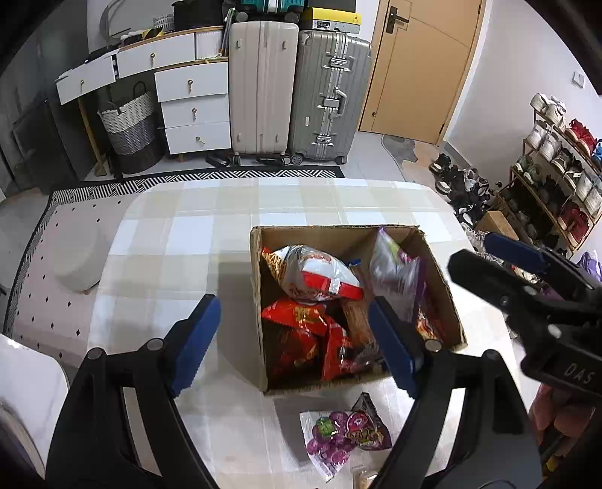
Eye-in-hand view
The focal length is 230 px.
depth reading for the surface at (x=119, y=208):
95.0 cm.
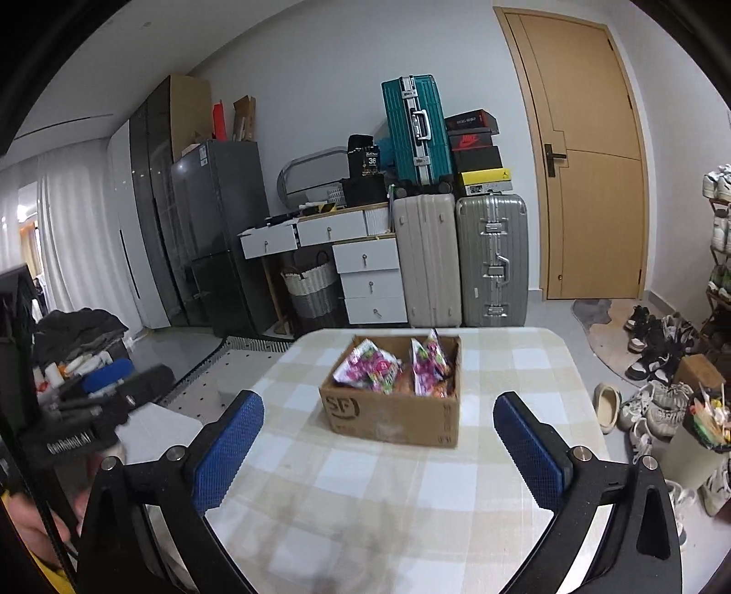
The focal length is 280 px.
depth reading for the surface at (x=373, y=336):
48.9 cm.
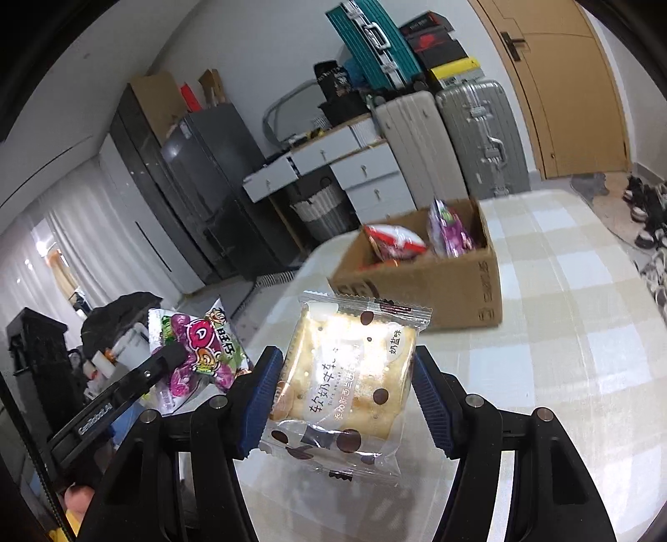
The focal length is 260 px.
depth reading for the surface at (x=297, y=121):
156.1 cm.
